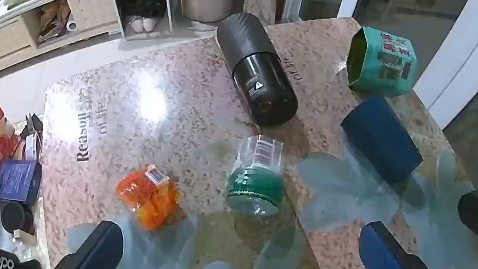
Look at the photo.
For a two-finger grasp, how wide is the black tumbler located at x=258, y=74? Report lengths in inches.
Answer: 2.9 in
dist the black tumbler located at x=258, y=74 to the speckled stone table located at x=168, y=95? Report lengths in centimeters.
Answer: 15.0 cm
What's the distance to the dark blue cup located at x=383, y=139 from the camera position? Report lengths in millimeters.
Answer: 346 mm
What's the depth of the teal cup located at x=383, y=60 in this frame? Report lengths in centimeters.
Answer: 38.4 cm
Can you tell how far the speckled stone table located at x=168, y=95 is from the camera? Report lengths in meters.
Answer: 0.426 m
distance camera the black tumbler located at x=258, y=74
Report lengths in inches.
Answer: 14.5 in
